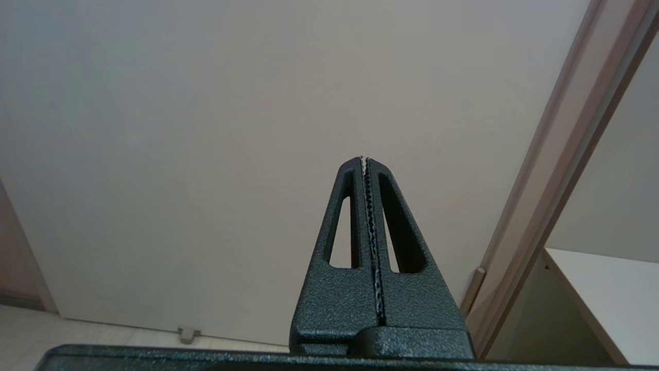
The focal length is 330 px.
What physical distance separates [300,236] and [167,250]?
280 millimetres

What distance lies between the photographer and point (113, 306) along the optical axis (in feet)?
2.543

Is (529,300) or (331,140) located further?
(529,300)

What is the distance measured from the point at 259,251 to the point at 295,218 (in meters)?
0.111

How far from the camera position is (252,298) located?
70.9cm

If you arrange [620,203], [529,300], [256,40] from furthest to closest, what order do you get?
[529,300]
[620,203]
[256,40]

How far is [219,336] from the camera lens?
2.590ft

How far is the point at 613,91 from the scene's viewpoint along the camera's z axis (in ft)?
1.524

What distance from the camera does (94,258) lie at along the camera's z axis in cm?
70.8

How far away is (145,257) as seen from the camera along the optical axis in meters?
0.687

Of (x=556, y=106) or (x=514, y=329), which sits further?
(x=514, y=329)

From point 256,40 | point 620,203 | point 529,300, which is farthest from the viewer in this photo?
point 529,300

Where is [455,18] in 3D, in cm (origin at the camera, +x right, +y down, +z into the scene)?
(16.3, -22.0, 42.7)

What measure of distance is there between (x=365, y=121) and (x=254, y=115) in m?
0.171

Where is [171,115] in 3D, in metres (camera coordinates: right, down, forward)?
(-0.252, -0.117, 0.529)

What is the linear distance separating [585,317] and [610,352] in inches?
2.52

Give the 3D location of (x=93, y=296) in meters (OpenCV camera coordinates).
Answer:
(-0.543, 0.247, 0.763)

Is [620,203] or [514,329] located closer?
[620,203]

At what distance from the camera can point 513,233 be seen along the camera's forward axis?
1.960ft

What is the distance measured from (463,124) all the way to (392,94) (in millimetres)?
122

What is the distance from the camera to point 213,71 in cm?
48.9

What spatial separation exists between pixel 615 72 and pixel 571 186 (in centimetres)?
17.8

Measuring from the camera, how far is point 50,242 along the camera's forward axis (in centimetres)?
70.1
